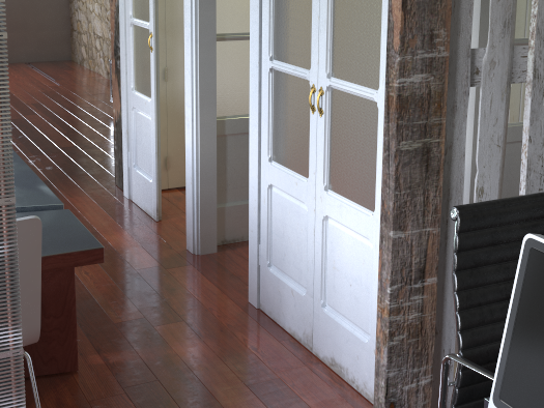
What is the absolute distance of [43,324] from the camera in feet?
12.0

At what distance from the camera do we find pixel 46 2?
11650mm

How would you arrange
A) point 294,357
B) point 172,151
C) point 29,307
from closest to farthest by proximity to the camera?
point 29,307 → point 294,357 → point 172,151

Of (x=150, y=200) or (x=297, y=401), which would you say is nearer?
(x=297, y=401)

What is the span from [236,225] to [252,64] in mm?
1354

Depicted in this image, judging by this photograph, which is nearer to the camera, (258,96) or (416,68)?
(416,68)

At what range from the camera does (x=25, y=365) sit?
3.70 meters

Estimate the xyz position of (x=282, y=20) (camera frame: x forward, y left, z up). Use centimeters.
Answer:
(381, -4, 77)

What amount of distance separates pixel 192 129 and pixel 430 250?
2306 mm

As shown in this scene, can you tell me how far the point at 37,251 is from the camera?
2.75 meters

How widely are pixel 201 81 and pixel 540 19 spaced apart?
2304 mm

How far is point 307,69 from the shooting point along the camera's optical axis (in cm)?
367

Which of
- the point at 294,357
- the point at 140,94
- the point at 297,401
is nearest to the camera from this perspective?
the point at 297,401

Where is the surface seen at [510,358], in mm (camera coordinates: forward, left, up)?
(1666, -431, -279)

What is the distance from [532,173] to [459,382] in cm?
84

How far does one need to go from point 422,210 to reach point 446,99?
340mm

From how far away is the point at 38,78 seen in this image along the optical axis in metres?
10.6

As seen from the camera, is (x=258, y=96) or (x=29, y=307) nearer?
(x=29, y=307)

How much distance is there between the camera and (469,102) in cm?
461

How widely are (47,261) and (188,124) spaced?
1.88m

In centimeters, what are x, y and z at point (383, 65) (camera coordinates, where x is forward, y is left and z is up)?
(313, -39, 48)

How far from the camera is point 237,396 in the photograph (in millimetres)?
3573

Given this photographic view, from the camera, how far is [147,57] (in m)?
5.44
